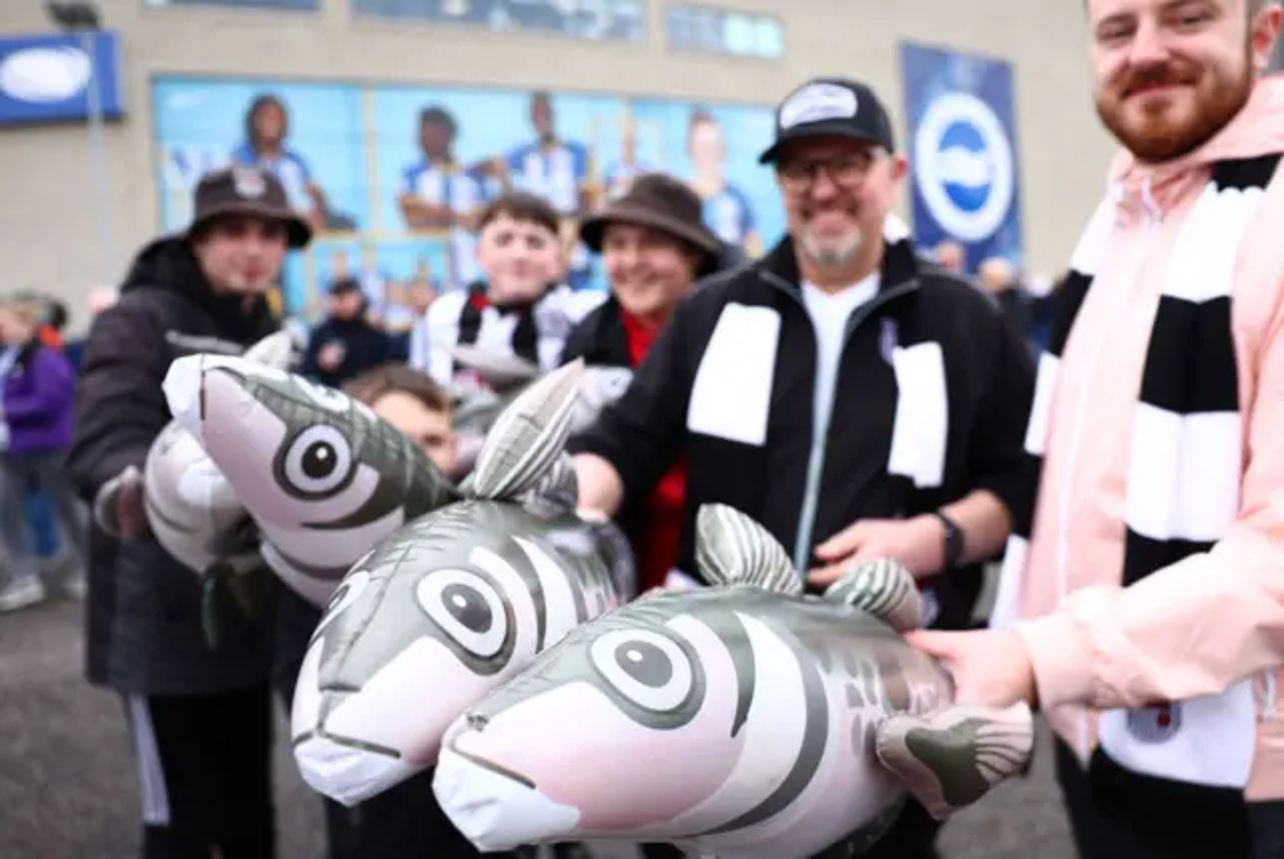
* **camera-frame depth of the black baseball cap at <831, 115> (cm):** 242.4
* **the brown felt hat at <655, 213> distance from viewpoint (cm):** 301.4
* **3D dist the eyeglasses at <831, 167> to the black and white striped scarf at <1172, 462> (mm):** 673
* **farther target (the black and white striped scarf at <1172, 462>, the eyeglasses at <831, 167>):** eyeglasses
